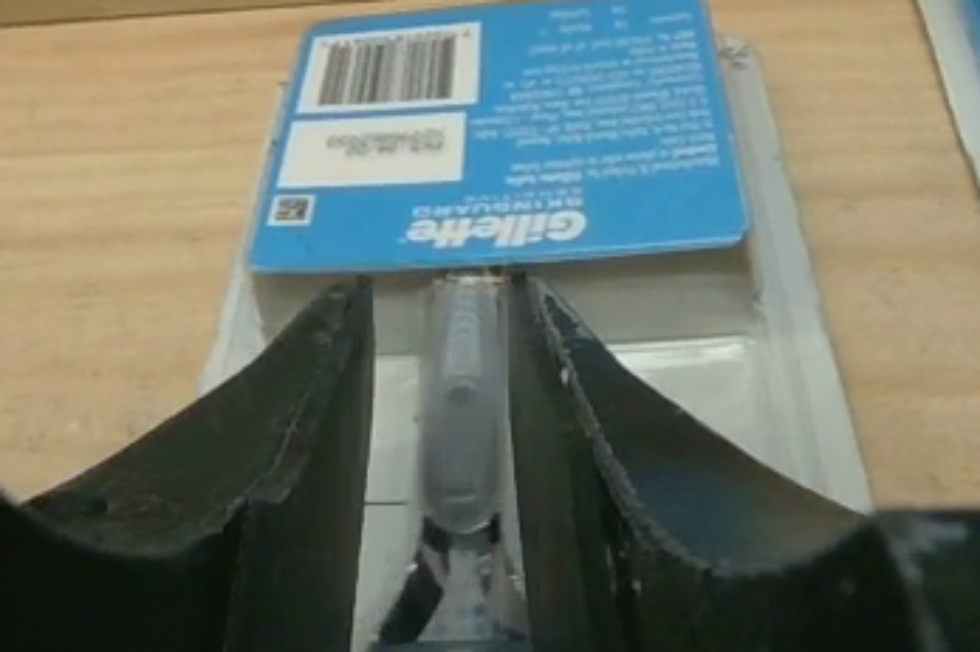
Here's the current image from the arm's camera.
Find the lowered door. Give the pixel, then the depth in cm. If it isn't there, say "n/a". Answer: n/a
